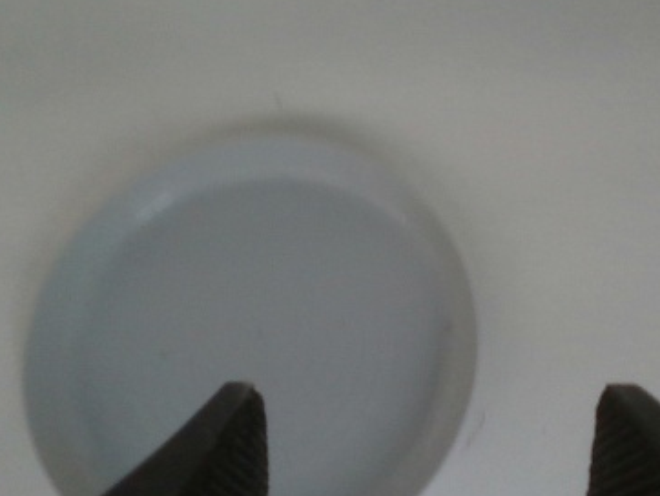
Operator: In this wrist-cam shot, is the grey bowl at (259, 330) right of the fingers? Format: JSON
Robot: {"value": false}
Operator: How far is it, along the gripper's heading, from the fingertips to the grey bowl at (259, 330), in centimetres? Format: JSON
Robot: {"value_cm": 21.8}
